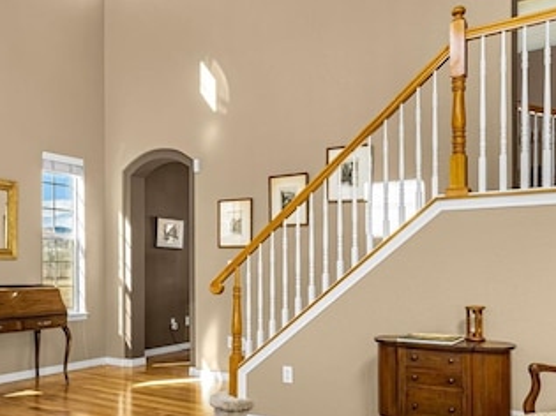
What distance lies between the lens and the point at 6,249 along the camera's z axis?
6236mm

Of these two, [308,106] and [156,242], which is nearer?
[308,106]

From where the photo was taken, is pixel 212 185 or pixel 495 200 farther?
pixel 212 185

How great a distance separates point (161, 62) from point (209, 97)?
88 centimetres

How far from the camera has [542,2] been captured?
10.2 m

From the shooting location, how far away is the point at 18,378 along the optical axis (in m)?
6.23

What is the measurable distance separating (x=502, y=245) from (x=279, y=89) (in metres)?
3.36

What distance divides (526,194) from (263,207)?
3.18 meters

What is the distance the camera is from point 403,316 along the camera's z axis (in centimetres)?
407

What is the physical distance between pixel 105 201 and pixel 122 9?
94.9 inches

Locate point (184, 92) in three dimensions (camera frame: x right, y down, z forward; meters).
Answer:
(-1.10, -1.33, 7.20)

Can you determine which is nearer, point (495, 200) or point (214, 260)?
point (495, 200)

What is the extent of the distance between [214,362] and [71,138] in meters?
3.14

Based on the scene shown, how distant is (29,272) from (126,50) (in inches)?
119

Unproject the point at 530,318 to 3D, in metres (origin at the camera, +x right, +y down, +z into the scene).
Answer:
(1.46, 0.65, 3.69)

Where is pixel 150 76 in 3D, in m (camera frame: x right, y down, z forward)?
(-1.54, -1.57, 7.45)

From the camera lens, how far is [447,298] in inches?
155

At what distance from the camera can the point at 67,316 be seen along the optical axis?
6786 mm

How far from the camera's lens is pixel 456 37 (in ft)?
13.3

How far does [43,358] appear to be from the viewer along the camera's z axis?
6.58 m

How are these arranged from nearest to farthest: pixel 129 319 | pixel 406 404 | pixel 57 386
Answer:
pixel 406 404 < pixel 57 386 < pixel 129 319

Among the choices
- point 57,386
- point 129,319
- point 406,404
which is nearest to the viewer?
point 406,404

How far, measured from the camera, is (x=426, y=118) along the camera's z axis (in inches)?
223
